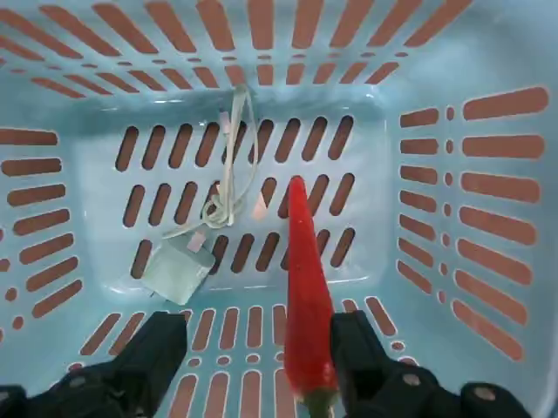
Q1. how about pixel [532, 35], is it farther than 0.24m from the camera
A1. no

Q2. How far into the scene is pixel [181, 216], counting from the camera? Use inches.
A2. 11.3in

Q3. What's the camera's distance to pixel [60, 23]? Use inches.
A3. 5.3in

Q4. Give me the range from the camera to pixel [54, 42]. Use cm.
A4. 15.1cm

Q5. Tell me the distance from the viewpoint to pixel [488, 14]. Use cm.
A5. 13.2cm

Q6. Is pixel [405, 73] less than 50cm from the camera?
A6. yes

